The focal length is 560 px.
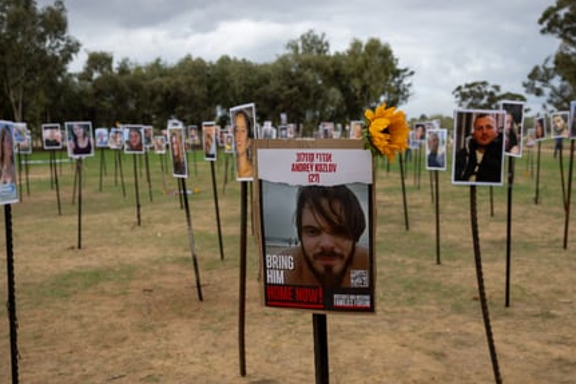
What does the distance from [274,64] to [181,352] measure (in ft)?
188

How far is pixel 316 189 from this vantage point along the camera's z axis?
2.51m

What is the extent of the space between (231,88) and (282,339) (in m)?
55.8

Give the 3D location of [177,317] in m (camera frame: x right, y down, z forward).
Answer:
(-1.52, 1.73, 7.73)

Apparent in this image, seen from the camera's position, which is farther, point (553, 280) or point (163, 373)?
point (553, 280)

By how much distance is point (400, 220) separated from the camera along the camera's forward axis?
1513 centimetres

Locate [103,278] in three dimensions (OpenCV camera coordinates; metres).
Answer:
(-3.19, 1.52, 9.92)

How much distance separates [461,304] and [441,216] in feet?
27.7

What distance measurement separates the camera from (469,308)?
7.63 metres

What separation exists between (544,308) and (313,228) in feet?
20.6

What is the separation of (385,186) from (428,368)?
733 inches

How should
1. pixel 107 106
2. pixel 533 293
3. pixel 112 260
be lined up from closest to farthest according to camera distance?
1. pixel 533 293
2. pixel 112 260
3. pixel 107 106

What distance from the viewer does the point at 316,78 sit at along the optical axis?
6096cm

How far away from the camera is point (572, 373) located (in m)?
5.37

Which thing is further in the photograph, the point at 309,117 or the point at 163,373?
the point at 309,117

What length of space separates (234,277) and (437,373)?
488cm

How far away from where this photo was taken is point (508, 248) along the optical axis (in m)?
6.97

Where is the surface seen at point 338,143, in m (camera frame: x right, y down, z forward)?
(0.22, -0.21, 2.44)

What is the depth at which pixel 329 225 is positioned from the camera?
8.11ft

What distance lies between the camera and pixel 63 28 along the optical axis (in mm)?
47770

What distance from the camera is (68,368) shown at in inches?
240

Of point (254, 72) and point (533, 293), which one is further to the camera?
point (254, 72)

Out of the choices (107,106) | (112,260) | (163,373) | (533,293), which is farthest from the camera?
(107,106)
